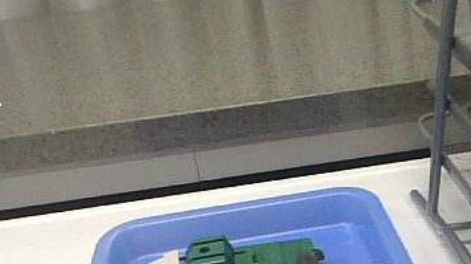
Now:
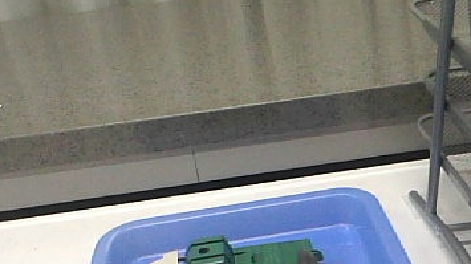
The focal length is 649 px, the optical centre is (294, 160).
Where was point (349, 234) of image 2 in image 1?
[350, 233]
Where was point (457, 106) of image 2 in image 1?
[458, 105]
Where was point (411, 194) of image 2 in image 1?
[412, 193]
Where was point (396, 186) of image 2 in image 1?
[396, 185]
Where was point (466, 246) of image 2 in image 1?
[467, 245]
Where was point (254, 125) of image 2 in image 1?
[254, 124]
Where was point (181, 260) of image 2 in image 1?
[181, 259]
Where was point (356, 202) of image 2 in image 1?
[357, 201]
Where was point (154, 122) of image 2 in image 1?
[155, 121]
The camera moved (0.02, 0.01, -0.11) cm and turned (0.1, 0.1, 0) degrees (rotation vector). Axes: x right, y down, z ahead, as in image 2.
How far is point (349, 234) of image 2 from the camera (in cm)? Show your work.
In image 1: (350, 233)
Lens distortion: small
With the camera's turn undone = (350, 233) rotated by (-0.1, -0.1, 0) degrees = (349, 234)
Parallax in x = 349 - 349 = 0 px, too small to triangulate
Depth ≈ 60.9 cm
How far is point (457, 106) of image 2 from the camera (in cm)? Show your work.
In image 1: (458, 105)
Lens distortion: small
With the camera's turn undone = (458, 105) rotated by (-0.1, -0.1, 0) degrees = (457, 106)
Parallax in x = 457 - 457 = 0 px, too small to triangulate
Depth ≈ 52.4 cm
